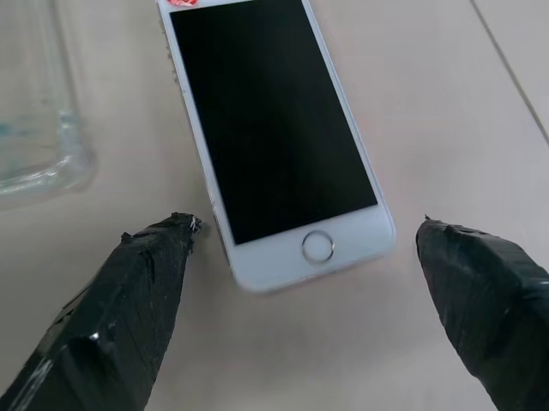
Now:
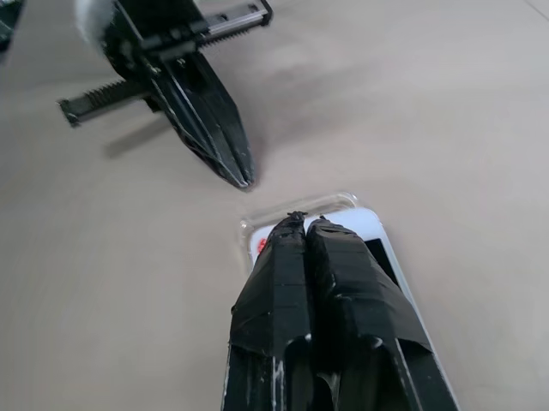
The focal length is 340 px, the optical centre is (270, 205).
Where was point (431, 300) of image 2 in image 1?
[71, 28]
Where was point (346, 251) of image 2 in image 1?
on the gripper
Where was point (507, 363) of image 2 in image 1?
[129, 80]
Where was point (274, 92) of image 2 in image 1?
out of view
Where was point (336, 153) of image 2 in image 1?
out of view
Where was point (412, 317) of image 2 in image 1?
on the gripper
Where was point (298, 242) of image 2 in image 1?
on the gripper
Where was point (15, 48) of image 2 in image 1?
out of view
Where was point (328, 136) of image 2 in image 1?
out of view
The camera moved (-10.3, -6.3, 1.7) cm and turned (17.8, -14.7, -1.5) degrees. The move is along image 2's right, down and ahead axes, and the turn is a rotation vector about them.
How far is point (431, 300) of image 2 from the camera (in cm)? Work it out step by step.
In image 1: (71, 28)
Lens distortion: small
Without the rotation = (71, 28) rotated by (-17.8, 14.7, 1.5) degrees = (190, 154)
Shift in x = 190 - 431 = -241 px
Pixels from centre = 190 - 270 = -80 px
Depth = (focal length * move right - pixels from centre * move ahead) / shift = (340 * (-10.3) - (-80) * 1.7) / (-241) = (-3502 - (-136)) / (-241) = -3366 / (-241) = 14.0 cm
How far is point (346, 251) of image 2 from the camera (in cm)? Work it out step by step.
In image 1: it moves with the camera, so can't triangulate
Estimated depth ~ 7.2 cm
